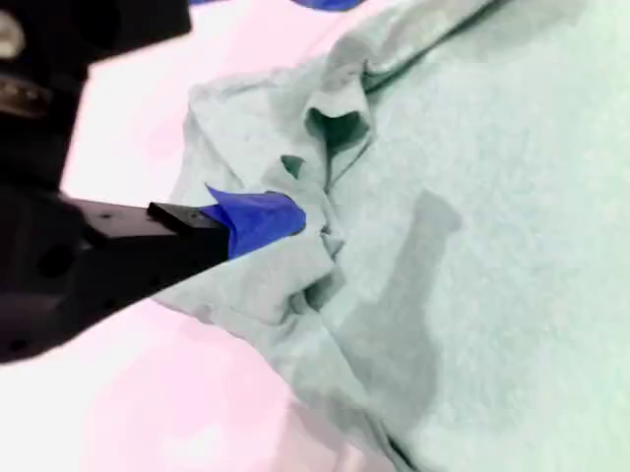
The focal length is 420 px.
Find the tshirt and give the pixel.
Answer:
[493,197]

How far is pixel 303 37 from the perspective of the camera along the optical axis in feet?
0.628

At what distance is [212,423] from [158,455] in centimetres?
3.8

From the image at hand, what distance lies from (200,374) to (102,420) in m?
0.076

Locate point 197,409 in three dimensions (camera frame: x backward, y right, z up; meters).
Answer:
(-0.185, -0.060, -0.086)

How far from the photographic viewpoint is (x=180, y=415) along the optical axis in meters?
0.190

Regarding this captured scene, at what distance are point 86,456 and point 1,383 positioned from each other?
10.9 cm

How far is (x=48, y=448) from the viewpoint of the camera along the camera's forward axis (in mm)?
242

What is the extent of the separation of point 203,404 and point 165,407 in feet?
0.083

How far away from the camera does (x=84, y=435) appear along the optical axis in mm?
228

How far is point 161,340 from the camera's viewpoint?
0.207m

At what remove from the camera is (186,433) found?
186 mm

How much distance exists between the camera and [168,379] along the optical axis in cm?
19.9

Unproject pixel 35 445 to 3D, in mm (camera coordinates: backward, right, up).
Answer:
(-249, -172, -137)

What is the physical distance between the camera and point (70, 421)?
0.774 feet
